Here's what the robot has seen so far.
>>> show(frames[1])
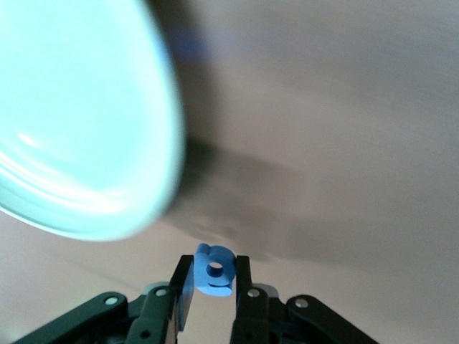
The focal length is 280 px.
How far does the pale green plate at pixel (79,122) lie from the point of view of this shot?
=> approximately 0.164 meters
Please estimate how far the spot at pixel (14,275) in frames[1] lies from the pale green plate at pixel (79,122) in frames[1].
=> approximately 0.276 meters
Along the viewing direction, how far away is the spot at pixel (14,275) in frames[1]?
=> approximately 0.326 meters
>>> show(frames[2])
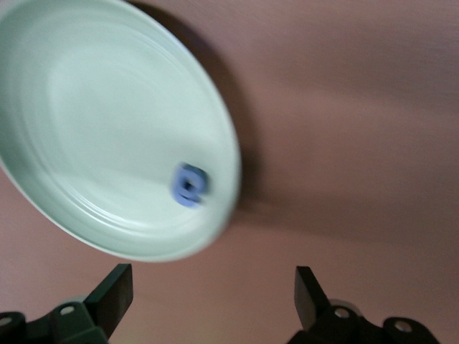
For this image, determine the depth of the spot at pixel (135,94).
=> approximately 0.192 meters
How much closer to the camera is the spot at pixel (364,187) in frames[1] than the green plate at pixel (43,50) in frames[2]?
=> 0.046 meters
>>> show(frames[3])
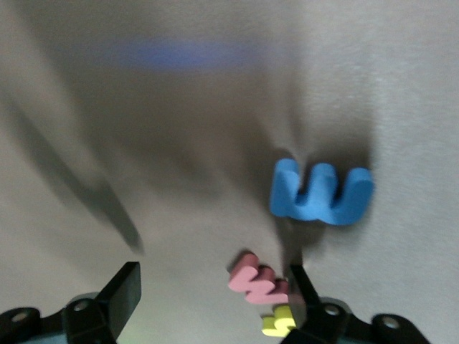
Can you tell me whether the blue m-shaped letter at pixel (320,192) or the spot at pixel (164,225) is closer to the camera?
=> the blue m-shaped letter at pixel (320,192)
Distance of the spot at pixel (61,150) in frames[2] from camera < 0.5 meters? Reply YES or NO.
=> YES
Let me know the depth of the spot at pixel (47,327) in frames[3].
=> approximately 0.101 meters
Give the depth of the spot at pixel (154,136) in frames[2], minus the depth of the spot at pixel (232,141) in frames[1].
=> 0.057 meters
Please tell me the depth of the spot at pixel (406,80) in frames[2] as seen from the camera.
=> approximately 0.153 meters
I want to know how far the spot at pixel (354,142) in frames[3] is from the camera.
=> approximately 0.099 meters
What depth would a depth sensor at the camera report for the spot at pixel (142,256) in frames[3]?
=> approximately 0.162 meters
